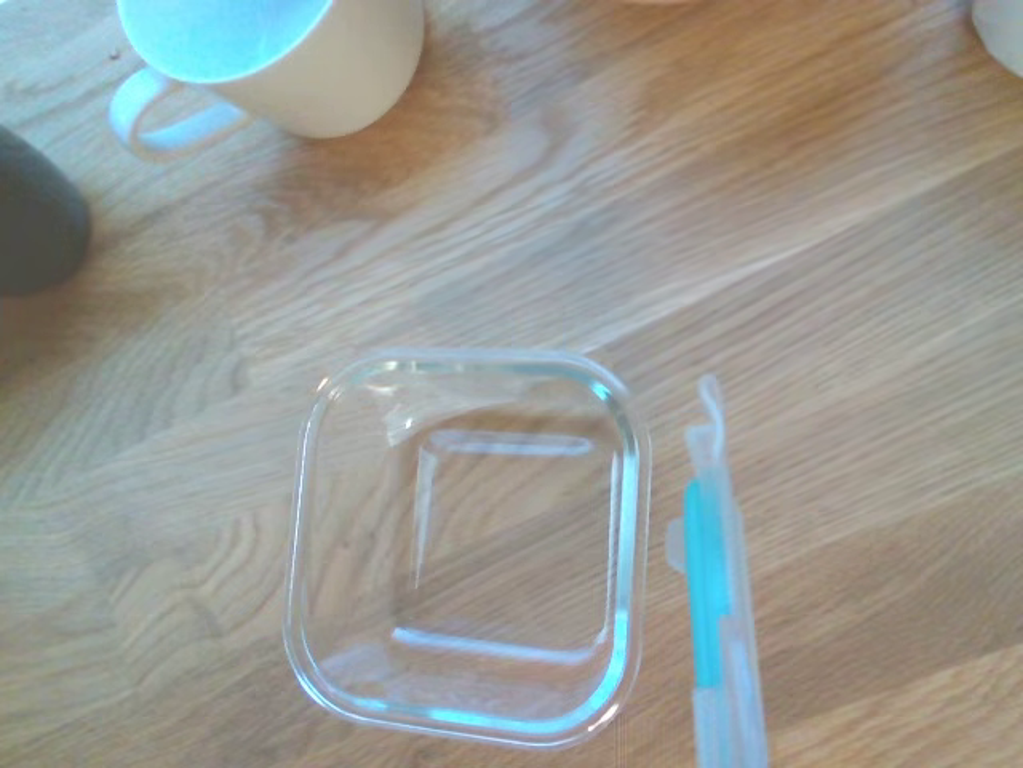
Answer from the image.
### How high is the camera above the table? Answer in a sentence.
It's 14.4 inches up.

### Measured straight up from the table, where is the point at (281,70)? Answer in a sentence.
It's 3.0 inches up.

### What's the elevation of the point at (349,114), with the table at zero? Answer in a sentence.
Its height is 0.9 inches.

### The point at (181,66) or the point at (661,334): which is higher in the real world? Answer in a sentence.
The point at (181,66) is higher.

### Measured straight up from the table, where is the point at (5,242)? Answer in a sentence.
Its height is 1.8 inches.

